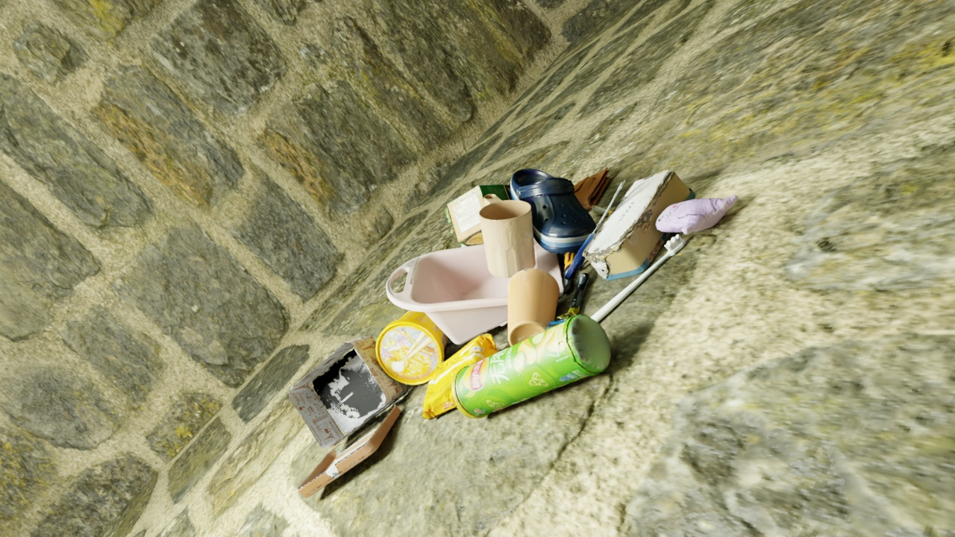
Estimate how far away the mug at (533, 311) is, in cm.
97.2
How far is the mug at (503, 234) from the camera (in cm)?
112.1
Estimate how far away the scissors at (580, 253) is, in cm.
101.4
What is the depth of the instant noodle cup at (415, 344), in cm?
121.3
